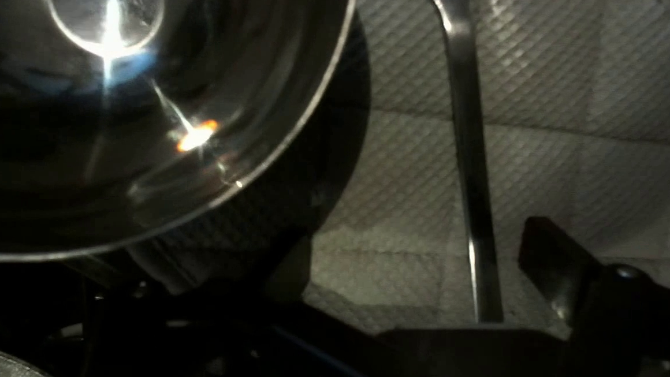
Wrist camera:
Which is closer: the point at (662, 15), the point at (252, 354)? Answer in a sentence. -> The point at (252, 354) is in front.
Work out how far the point at (364, 273) is from the camera's viewpoint. Use centimeters. No need to be exact. Tell me briefly. -> Maybe 15 centimetres.
Checking: how far is the point at (539, 201) from my camera right now (centimeters)? No need to be exact. Tell me briefly. -> Looks like 16 centimetres.
Quick one: depth of the point at (346, 364) (centimeters)? No need to be exact. Tell me briefly. -> Depth: 8 centimetres.
The point at (556, 2) nearer to the lens than the point at (356, 324)? -> nope
Based on this photo, what's the distance between the point at (662, 15) and the point at (364, 273) (centimeters)? No need to be exact. Answer in a sentence. -> That's roughly 15 centimetres.
